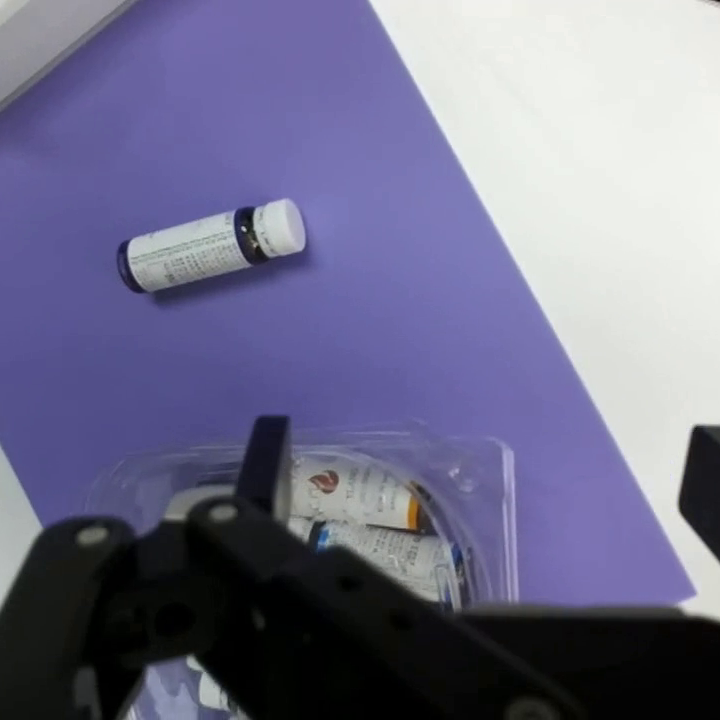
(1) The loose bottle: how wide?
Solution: 2.4 centimetres
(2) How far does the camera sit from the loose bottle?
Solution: 29.7 centimetres
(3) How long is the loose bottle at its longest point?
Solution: 8.1 centimetres
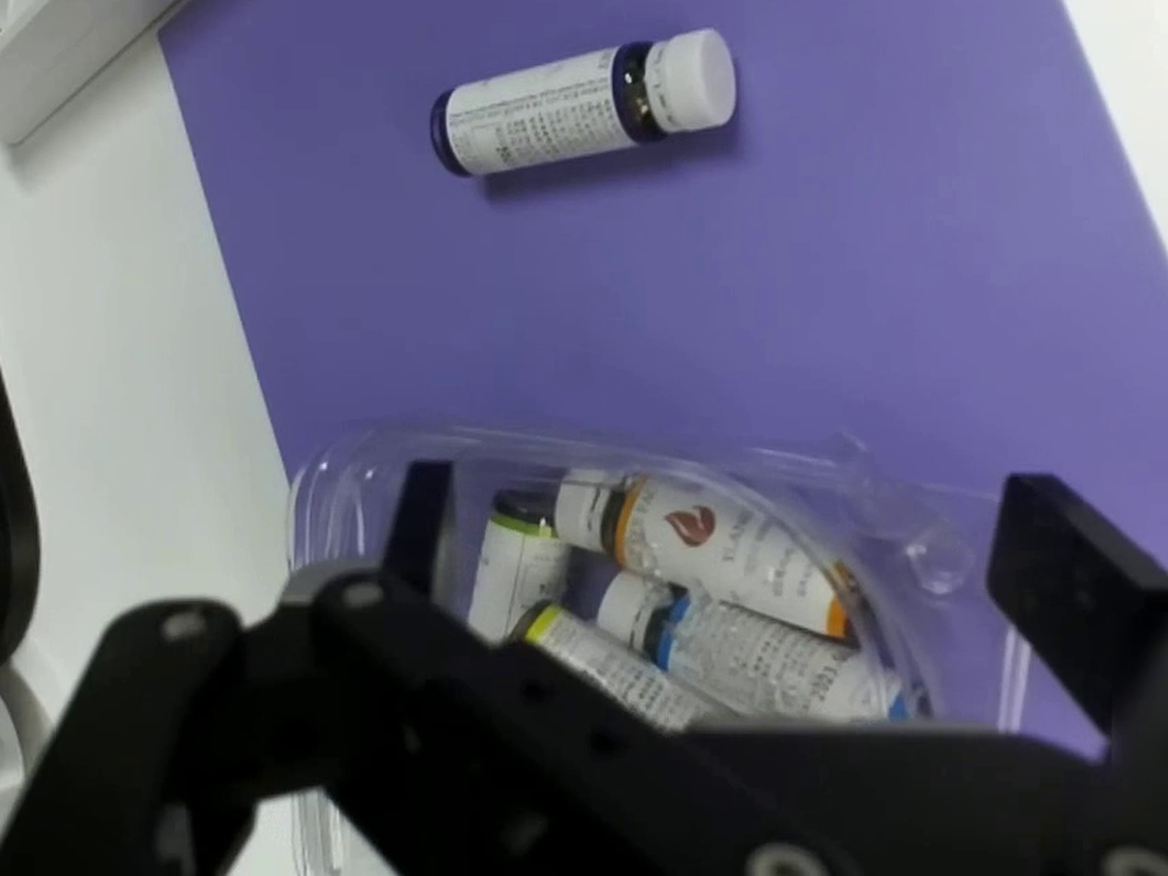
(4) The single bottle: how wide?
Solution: 2.4 centimetres
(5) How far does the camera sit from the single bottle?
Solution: 24.1 centimetres
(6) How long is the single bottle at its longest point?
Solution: 8.1 centimetres
